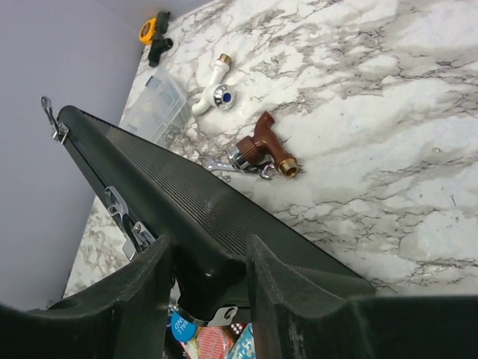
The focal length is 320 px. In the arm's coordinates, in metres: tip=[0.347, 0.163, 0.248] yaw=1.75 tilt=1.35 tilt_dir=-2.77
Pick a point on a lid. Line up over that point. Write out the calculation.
Lid: at (183, 330)
Spot straight below the gripper: (209, 241)
Gap right in the image ≈ -0.235 m
Gap up in the image ≈ -0.033 m
Image right, in the arm's axes = (cos(yaw), sin(yaw)) = (cos(1.75), sin(1.75)) = (-0.178, 0.984)
Image up, in the arm's axes = (-sin(yaw), cos(yaw)) = (-0.984, -0.178)
Move = gap right * image right + gap up * image up = -0.235 * (-0.178, 0.984) + (-0.033) * (-0.984, -0.178) = (0.074, -0.225) m
Goal = tip + move = (0.347, 0.163) + (0.074, -0.225) = (0.421, -0.062) m
Distance to move = sqrt(0.074^2 + (-0.225)^2) = 0.237 m
Lined up to begin with (within 0.02 m)? 0.237 >= 0.02, so no
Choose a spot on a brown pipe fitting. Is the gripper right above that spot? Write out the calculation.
Brown pipe fitting: at (264, 144)
Spot straight below the gripper: (209, 241)
Gap right in the image ≈ -0.097 m (as if seen from straight overhead; perspective puts the point's pixel right of the landing spot)
Gap up in the image ≈ 0.192 m
Image right, in the arm's axes = (cos(yaw), sin(yaw)) = (cos(1.75), sin(1.75)) = (-0.178, 0.984)
Image up, in the arm's axes = (-sin(yaw), cos(yaw)) = (-0.984, -0.178)
Move = gap right * image right + gap up * image up = -0.097 * (-0.178, 0.984) + 0.192 * (-0.984, -0.178) = (-0.172, -0.130) m
Goal = tip + move = (0.347, 0.163) + (-0.172, -0.130) = (0.175, 0.033) m
Distance to move = sqrt((-0.172)^2 + (-0.130)^2) = 0.216 m
Lined up (within 0.02 m)? 0.216 >= 0.02, so no
